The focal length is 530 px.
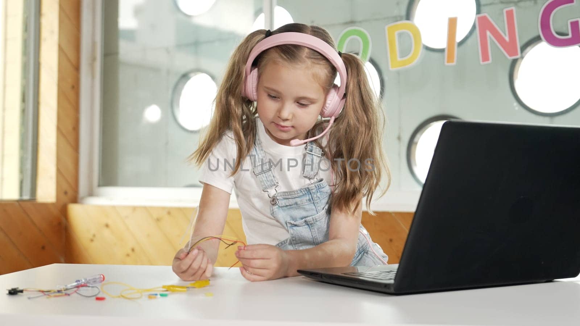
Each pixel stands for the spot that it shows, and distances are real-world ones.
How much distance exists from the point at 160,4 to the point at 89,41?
1.55 ft

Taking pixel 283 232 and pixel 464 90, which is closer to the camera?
pixel 283 232

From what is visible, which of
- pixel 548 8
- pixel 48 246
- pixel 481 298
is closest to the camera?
pixel 481 298

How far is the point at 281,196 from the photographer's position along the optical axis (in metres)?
1.23

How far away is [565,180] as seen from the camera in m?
0.68

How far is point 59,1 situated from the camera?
2.90 meters

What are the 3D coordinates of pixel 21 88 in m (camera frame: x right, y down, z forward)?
(-1.42, -0.39, 2.82)

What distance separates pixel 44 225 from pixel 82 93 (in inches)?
30.3

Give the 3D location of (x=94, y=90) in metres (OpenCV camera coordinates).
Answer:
(-1.13, -0.42, 3.10)

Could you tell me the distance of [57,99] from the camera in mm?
2875

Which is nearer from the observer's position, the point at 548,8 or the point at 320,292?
the point at 320,292

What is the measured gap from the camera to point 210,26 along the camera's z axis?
285 cm

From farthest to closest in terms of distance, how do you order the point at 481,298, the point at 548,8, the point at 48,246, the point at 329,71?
the point at 48,246
the point at 548,8
the point at 329,71
the point at 481,298

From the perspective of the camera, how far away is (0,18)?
2.67 metres

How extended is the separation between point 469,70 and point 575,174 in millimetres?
1645

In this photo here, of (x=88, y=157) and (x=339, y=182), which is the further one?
(x=88, y=157)

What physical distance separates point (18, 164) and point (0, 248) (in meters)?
0.50

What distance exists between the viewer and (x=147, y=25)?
303 cm

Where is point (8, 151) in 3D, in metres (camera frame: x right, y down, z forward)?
(-1.45, -0.06, 2.75)

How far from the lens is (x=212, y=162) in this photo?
1.24 meters

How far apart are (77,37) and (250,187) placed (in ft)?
7.32

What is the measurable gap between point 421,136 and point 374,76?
0.34m

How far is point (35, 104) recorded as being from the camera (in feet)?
9.47
